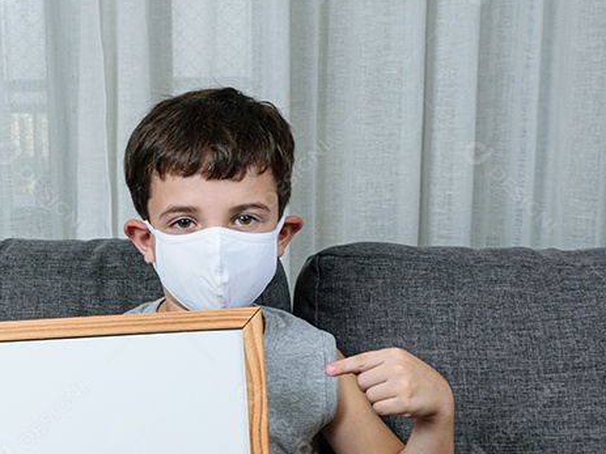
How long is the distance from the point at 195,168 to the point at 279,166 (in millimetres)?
106

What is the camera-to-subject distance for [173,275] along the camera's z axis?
1142 mm

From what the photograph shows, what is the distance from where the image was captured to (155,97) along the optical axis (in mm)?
1816

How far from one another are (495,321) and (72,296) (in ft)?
1.74

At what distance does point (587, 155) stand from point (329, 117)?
45cm

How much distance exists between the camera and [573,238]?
1.90 meters

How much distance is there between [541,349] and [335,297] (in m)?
0.26

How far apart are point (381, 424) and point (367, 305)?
0.56 feet

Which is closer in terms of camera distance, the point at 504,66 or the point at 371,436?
the point at 371,436

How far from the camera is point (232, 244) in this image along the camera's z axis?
112 centimetres

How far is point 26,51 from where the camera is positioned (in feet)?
5.90

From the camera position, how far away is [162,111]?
1.24m

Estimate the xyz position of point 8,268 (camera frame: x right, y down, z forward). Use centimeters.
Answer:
(-38, 5, 130)

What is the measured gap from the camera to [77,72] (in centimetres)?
180

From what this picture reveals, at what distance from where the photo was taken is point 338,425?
120cm

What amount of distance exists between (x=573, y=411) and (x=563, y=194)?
708 mm

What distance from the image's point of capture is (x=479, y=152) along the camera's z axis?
189 cm

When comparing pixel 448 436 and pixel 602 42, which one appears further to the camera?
pixel 602 42

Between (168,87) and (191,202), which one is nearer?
(191,202)

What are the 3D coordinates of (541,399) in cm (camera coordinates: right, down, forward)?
(28, 21, 125)

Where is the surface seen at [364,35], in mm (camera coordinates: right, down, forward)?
(103, -331, 1842)
